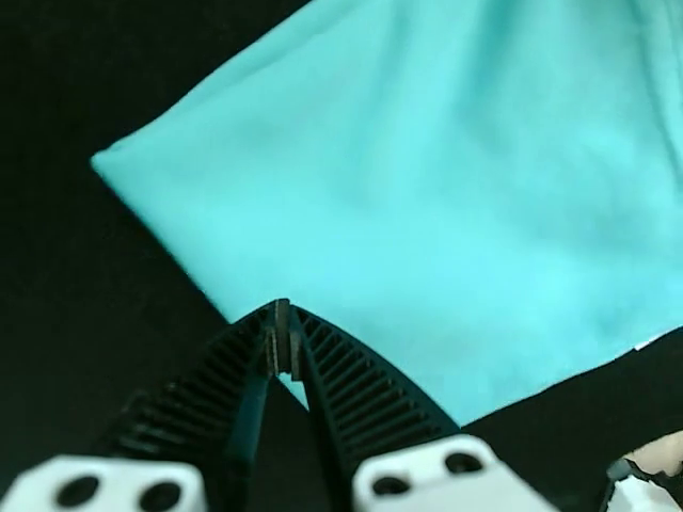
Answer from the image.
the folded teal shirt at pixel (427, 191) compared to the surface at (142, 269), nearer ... the folded teal shirt at pixel (427, 191)
